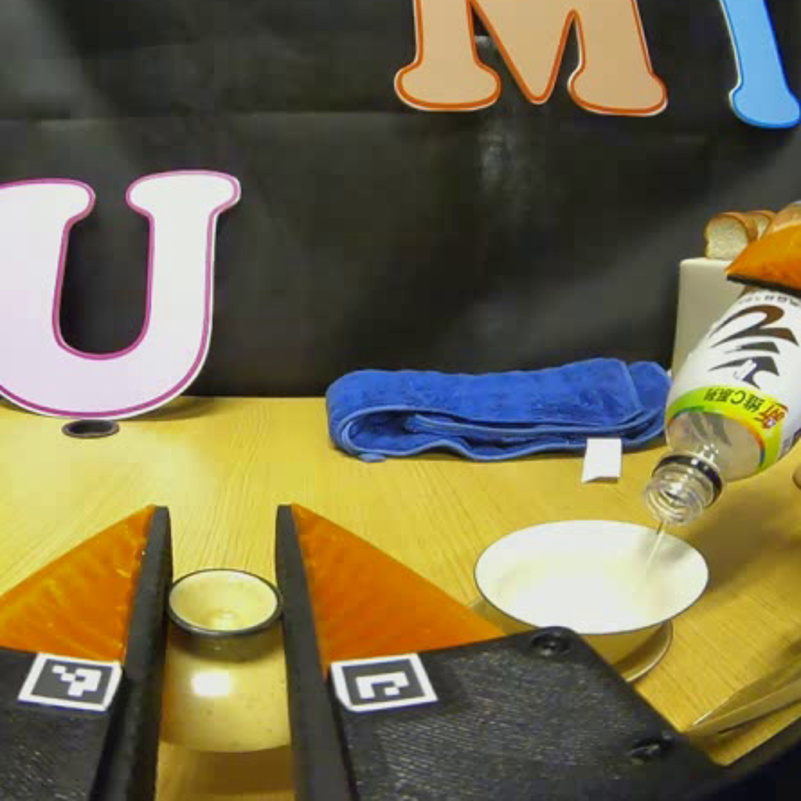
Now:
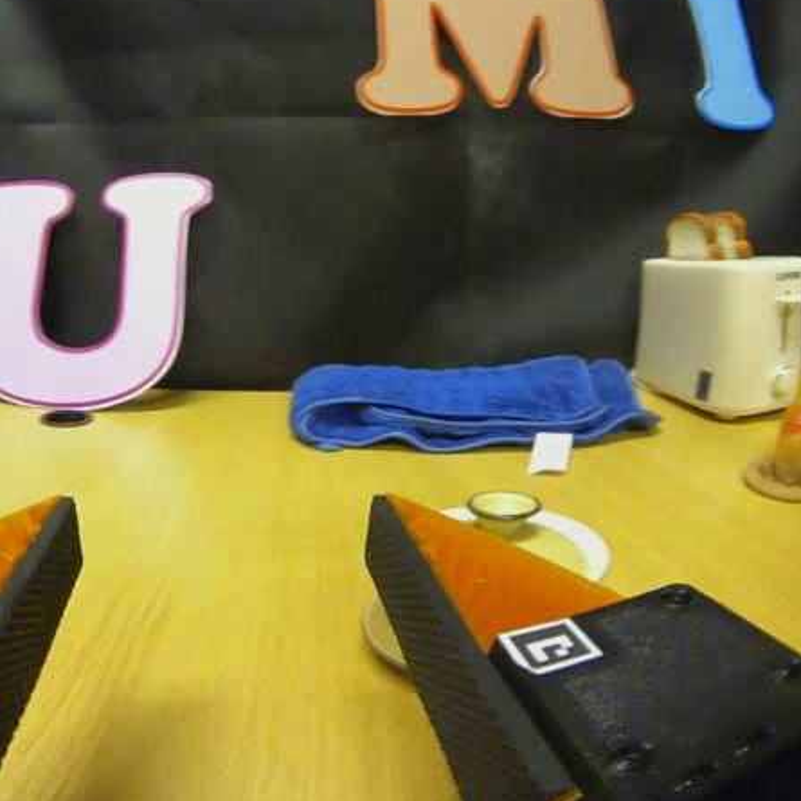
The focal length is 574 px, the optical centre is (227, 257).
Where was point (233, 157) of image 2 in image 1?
[262, 154]
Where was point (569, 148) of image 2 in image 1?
[605, 146]
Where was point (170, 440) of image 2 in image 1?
[203, 450]
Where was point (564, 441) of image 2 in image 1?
[614, 447]
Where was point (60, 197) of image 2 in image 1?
[81, 195]
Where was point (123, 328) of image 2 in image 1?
[149, 333]
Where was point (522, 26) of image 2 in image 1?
[558, 20]
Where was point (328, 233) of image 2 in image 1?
[363, 232]
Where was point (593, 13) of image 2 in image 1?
[626, 8]
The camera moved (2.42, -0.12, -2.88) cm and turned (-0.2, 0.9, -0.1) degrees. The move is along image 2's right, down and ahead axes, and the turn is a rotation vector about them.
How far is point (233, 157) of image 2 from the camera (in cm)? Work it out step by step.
In image 1: (262, 154)
Lens distortion: too large to triangulate
Depth by eye ≈ 66.5 cm
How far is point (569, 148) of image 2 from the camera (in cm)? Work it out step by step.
In image 1: (605, 146)
Lens distortion: too large to triangulate
Depth by eye ≈ 61.3 cm
